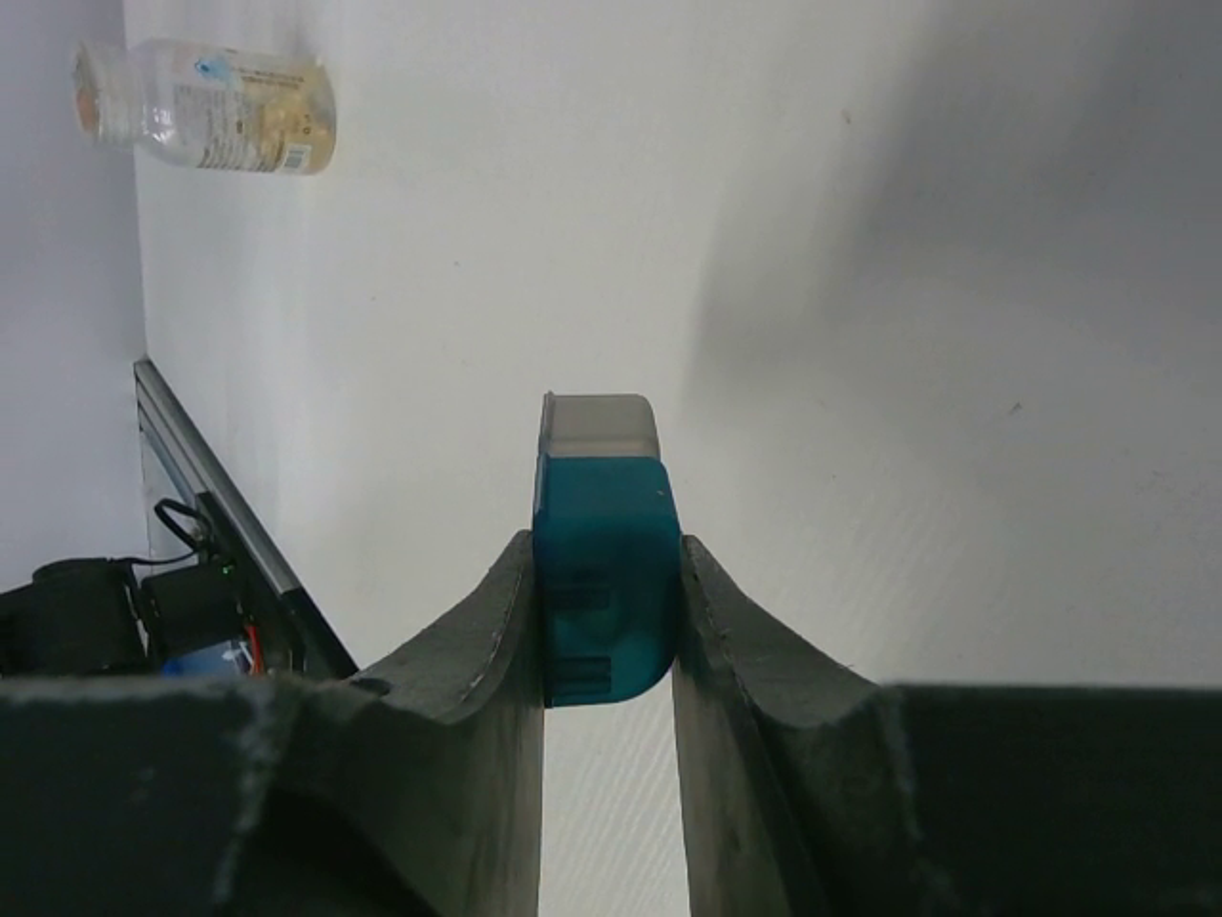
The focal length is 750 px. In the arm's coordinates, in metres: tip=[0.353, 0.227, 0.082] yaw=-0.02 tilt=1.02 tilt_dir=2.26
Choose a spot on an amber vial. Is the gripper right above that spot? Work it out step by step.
Amber vial: at (201, 106)
Going straight down, the gripper lands at: (801, 494)
Gap right in the image ≈ -0.259 m
Gap up in the image ≈ 0.136 m
Image right, in the arm's axes = (cos(yaw), sin(yaw)) = (cos(-0.02), sin(-0.02)) = (1.000, -0.020)
Image up, in the arm's axes = (-sin(yaw), cos(yaw)) = (0.020, 1.000)
Move = gap right × image right + gap up × image up = -0.259 × (1.000, -0.020) + 0.136 × (0.020, 1.000) = (-0.256, 0.141) m
Target = tip + move = (0.353, 0.227) + (-0.256, 0.141) = (0.097, 0.368) m
Length of the move = √((-0.256)² + 0.141²) = 0.292 m
Lined up (within 0.02 m)? 0.292 ≥ 0.02, so no
